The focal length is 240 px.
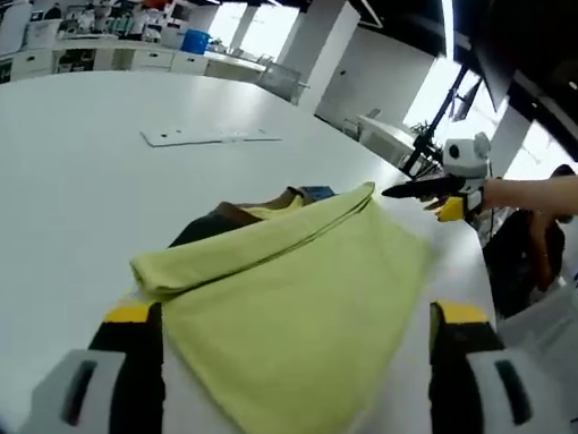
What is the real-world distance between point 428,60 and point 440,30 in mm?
953

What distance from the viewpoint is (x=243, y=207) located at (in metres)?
0.252

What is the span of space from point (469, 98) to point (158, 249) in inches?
79.03

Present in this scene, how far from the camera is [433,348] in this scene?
8.0 cm

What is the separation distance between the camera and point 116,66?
1.564m

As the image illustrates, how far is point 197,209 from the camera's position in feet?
0.762

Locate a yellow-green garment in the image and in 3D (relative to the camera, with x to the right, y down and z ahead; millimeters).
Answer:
(296, 291), at (6, 63, 196)

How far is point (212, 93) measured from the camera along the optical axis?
0.632 meters

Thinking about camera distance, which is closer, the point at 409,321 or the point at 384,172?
the point at 409,321

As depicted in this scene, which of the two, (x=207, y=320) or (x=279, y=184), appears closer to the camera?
(x=207, y=320)

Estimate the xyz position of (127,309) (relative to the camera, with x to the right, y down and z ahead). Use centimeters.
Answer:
(-7.1, 4.2, 8.2)

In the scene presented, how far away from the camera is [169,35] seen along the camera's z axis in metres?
1.841

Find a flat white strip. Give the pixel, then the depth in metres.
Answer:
(210,136), 0.377 metres

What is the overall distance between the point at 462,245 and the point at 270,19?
21.400 feet

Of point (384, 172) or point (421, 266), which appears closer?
point (421, 266)

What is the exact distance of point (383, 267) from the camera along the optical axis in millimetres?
273

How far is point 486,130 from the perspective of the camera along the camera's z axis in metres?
3.088

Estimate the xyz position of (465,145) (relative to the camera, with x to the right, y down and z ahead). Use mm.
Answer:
(296, -116, 307)

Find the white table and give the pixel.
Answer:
[35,201]

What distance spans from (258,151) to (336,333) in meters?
0.325
